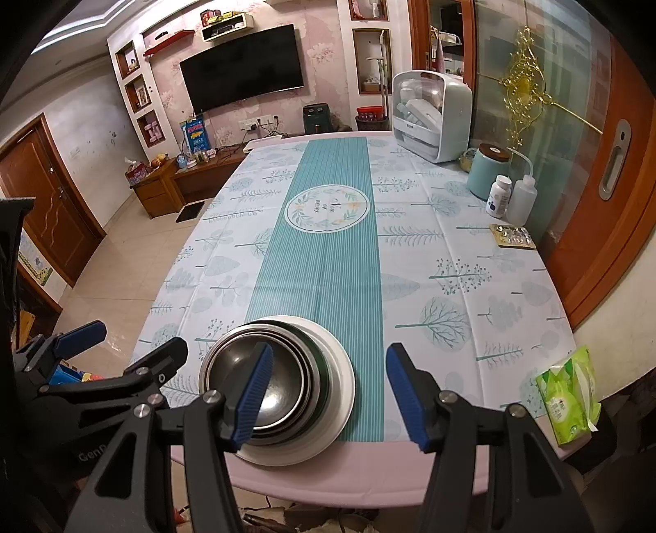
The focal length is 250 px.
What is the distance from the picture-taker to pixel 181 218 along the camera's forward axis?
81.79 inches

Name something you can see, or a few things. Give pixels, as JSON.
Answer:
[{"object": "green wipes pack", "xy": [570, 402]}]

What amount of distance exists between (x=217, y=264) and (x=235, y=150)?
79.46 inches

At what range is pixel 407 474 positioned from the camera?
0.779ft

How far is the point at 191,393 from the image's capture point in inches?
13.13

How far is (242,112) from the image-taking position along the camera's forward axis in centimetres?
184.2

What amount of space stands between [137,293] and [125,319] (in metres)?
0.238

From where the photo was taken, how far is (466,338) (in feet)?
1.125

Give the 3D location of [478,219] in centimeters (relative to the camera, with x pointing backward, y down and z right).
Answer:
(-50.7, -15.0, 35.3)

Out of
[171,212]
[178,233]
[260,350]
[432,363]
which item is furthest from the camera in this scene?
[171,212]

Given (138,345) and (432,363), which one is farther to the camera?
(138,345)

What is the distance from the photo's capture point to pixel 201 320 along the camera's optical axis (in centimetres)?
42.1

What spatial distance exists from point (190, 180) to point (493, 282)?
8.270 feet

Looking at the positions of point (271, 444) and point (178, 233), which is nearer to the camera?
point (271, 444)

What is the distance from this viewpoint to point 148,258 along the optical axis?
179.0cm

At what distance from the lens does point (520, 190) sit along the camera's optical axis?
1.396 ft

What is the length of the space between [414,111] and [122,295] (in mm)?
2306

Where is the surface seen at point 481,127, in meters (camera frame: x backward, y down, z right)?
(-0.641, -0.550, 0.536)
